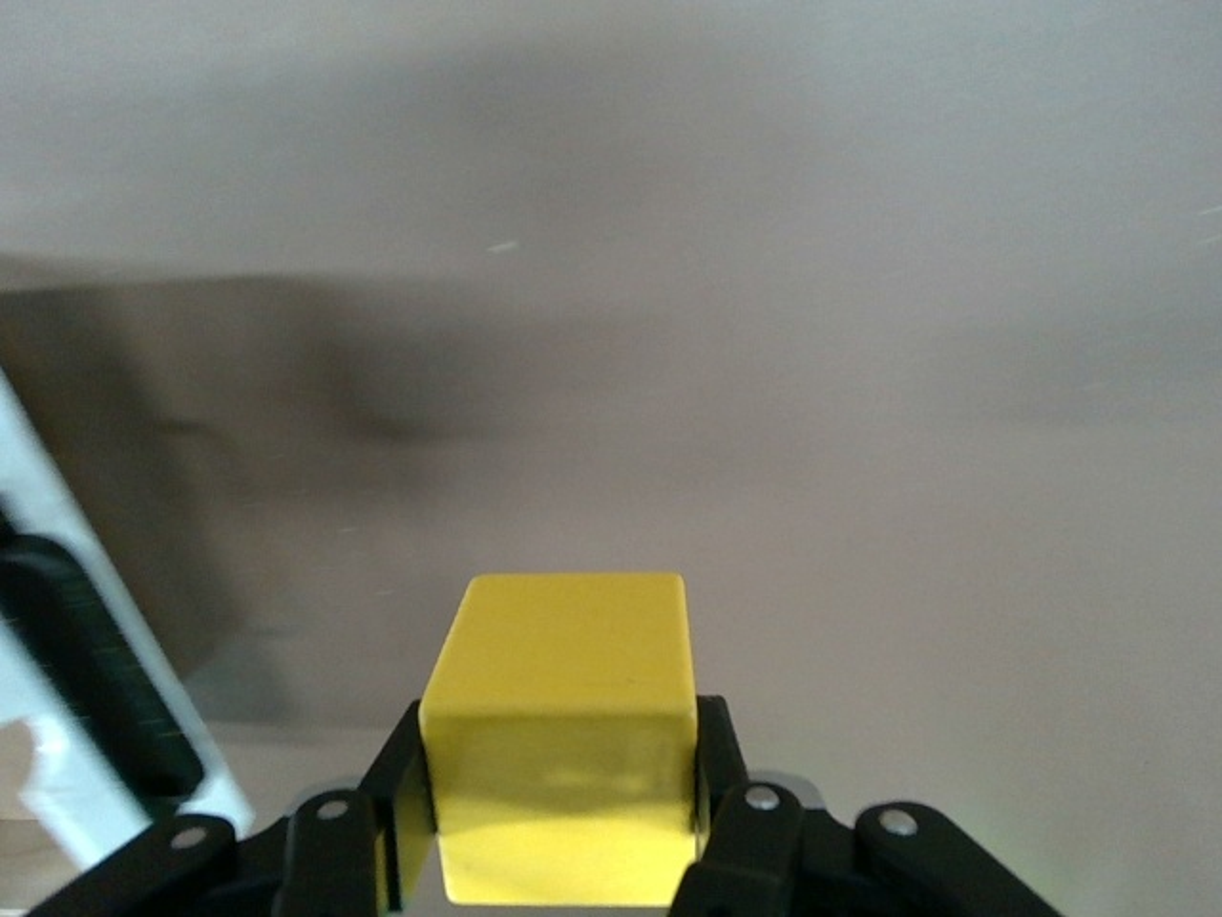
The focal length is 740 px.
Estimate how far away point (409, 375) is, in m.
0.41
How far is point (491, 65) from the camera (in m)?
0.32
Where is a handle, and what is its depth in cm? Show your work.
Position in the image: (75, 671)
Edge pixels: (56, 690), (124, 641)
Apparent size = sqrt((124 - 56)^2 + (690 - 641)^2) = 84 px
Actual size ≈ 3.5 cm
Depth = focal length * actual size / apparent size = 740 * 3.5 / 84 = 30.8 cm
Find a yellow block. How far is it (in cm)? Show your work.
Position in the image: (558, 736)
Edge pixels: (422, 739), (697, 739)
Apparent size = 697 - 422 = 275 px
Actual size ≈ 5.1 cm
Depth = focal length * actual size / apparent size = 740 * 5.1 / 275 = 13.7 cm
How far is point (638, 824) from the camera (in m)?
0.14
